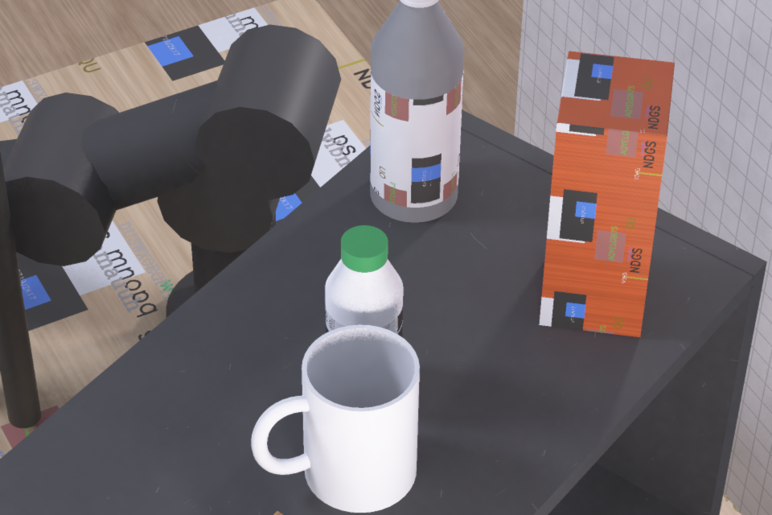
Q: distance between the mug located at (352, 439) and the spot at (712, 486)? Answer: Just about 0.47 metres.
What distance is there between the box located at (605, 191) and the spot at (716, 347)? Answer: 0.25 metres or so.
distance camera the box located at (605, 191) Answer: Close to 1.40 metres.
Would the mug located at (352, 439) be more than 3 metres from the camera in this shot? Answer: No.
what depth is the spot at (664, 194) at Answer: Roughly 2.30 metres.
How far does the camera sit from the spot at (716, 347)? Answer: I'd say 1.60 metres.
